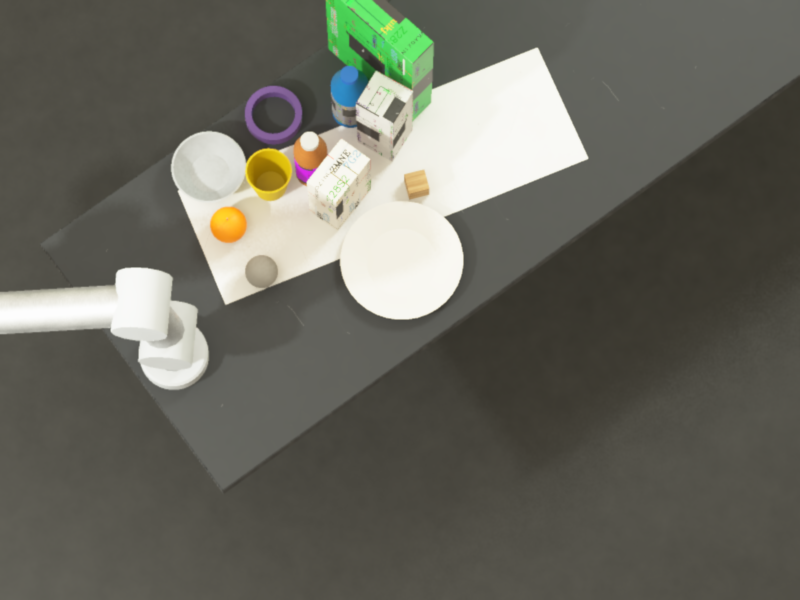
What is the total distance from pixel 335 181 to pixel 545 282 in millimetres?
913

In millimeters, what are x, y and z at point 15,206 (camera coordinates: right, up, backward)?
(-754, 183, -5695)

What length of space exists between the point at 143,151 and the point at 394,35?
108.4 cm

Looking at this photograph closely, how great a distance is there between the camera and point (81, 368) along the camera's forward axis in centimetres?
561.1

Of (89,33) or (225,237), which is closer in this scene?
(225,237)

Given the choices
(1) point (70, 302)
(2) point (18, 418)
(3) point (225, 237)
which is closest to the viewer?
(1) point (70, 302)

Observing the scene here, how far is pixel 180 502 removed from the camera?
18.189 ft

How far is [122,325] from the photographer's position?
4.572 m

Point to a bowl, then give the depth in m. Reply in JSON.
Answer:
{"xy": [208, 167], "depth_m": 5.031}

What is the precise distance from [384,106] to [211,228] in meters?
0.379

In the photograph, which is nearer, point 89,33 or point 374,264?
point 374,264

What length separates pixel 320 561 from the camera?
5515 millimetres

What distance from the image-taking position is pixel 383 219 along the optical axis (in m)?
4.999

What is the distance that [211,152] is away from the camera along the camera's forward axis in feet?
16.519

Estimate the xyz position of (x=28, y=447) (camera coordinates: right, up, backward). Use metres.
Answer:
(-0.713, -0.283, -5.571)

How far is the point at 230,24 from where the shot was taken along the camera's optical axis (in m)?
5.793

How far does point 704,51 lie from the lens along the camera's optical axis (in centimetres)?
509.2

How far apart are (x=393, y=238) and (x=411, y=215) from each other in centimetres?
5.0
